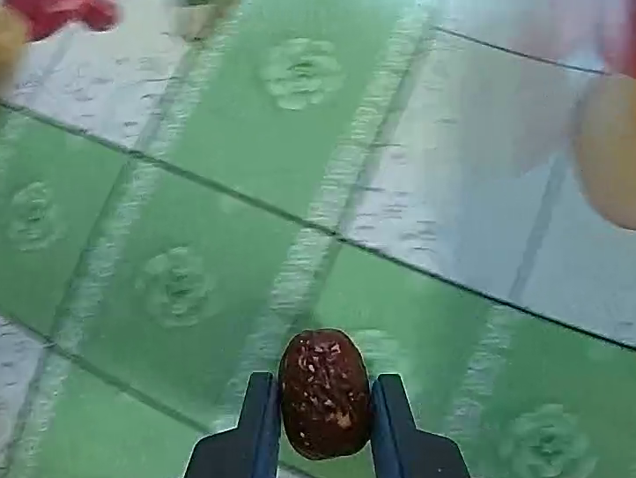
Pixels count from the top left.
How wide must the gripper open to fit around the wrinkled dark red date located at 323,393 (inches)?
about 0.8 inches
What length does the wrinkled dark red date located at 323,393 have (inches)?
about 1.1 inches
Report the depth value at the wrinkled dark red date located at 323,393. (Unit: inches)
about 4.4 inches
